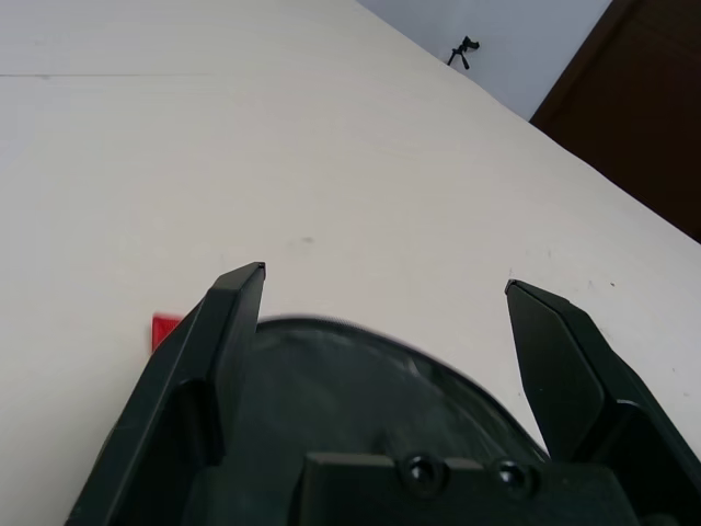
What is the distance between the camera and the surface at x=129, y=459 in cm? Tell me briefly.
Around 6.2 cm.
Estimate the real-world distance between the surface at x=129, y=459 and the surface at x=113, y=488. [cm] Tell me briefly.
Around 0.4 cm.
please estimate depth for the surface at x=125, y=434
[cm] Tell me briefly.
Looks like 6.6 cm.
